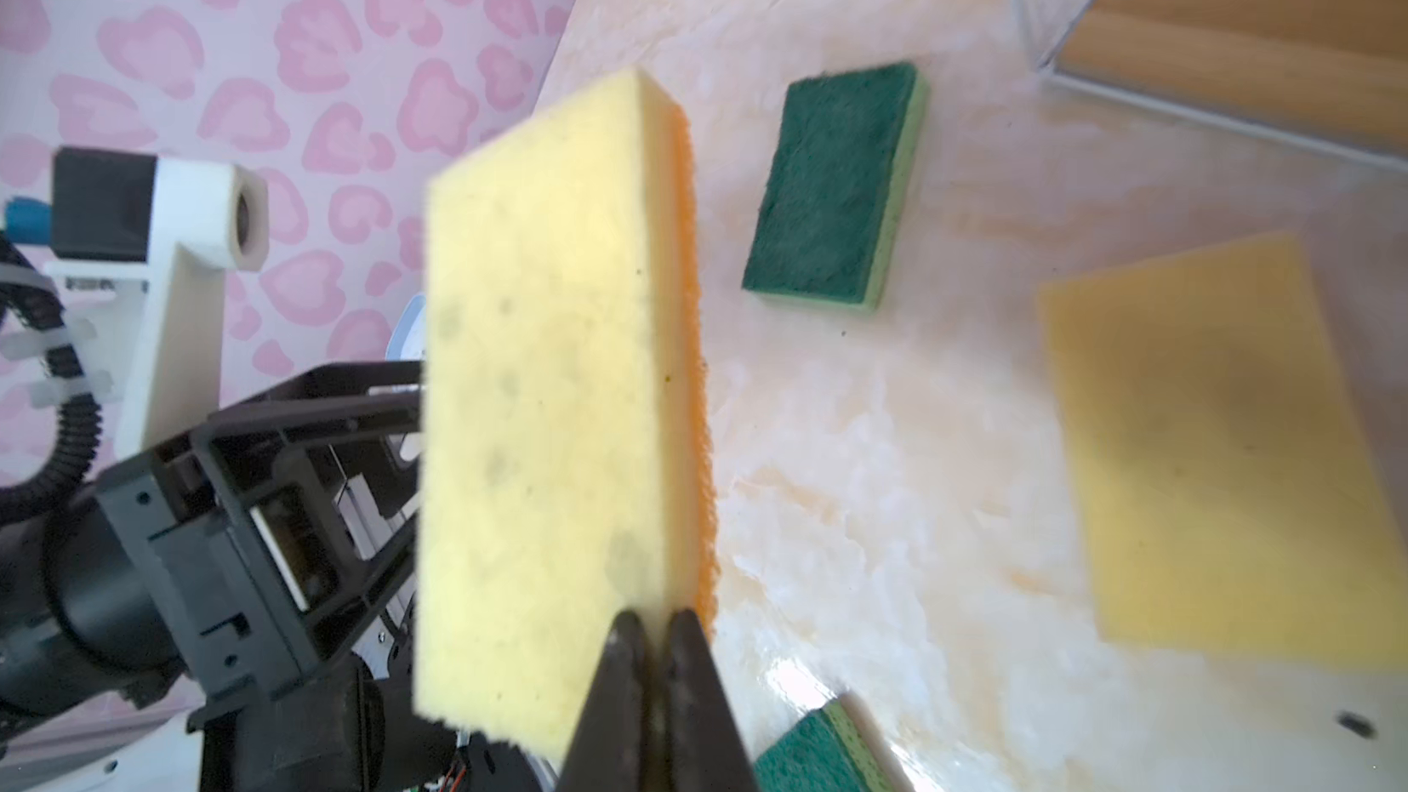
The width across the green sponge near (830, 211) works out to 0.071 m.
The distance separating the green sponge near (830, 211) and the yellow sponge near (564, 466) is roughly 0.227 m.
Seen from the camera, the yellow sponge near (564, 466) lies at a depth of 0.098 m.
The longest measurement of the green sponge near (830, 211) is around 0.115 m.
